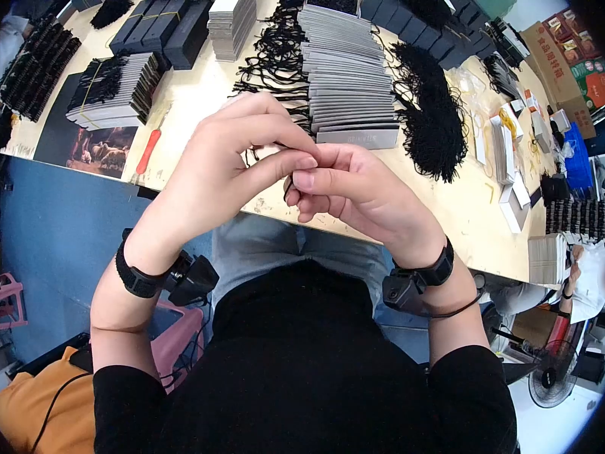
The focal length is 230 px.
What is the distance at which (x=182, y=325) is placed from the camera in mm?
747

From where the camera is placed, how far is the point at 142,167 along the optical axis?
254mm

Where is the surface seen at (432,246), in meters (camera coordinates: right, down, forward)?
(0.127, 0.019, 0.200)

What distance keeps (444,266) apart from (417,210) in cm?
8.7

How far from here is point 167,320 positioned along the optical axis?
86.3 centimetres

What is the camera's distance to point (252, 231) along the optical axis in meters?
0.425

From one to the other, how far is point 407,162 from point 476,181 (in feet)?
0.610

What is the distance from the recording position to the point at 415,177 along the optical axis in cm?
32.5

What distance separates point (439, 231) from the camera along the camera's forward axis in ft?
0.663

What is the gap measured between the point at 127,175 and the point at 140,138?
0.057 meters

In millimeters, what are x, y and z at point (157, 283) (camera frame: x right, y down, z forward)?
(-130, 51, 175)

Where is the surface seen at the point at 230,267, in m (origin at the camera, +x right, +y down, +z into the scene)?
(-0.133, 0.075, 0.415)

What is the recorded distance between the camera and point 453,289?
24.3 cm

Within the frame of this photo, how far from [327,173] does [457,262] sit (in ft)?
0.702

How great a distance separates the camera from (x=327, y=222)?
0.974 ft

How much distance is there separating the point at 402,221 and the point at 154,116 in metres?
0.341

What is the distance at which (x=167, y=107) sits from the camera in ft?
0.852
